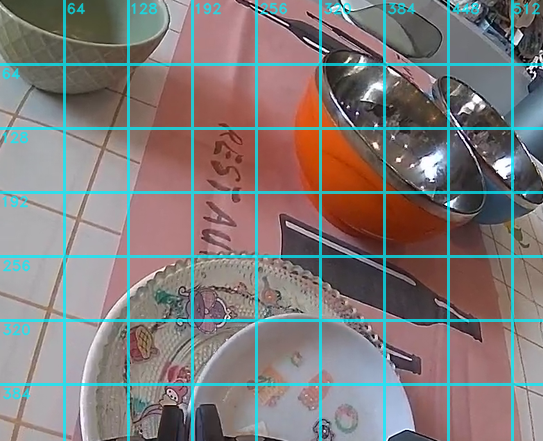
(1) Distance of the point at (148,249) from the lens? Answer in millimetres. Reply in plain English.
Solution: 230 mm from the camera.
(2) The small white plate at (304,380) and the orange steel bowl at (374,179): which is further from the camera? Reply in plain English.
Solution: The orange steel bowl.
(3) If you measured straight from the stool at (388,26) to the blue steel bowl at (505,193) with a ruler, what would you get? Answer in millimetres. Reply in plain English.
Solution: Around 1001 mm.
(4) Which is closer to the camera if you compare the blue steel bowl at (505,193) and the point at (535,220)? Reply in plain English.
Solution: The blue steel bowl at (505,193) is in front.
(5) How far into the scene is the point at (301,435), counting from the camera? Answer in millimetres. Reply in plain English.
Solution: Looks like 181 mm.
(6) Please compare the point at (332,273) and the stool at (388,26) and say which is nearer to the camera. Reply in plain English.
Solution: It's the point at (332,273).
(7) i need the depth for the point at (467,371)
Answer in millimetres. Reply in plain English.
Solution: The depth is 309 mm.
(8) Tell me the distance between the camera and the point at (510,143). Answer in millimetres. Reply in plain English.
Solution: Its depth is about 419 mm.
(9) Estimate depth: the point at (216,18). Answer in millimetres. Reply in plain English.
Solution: Its depth is about 394 mm.
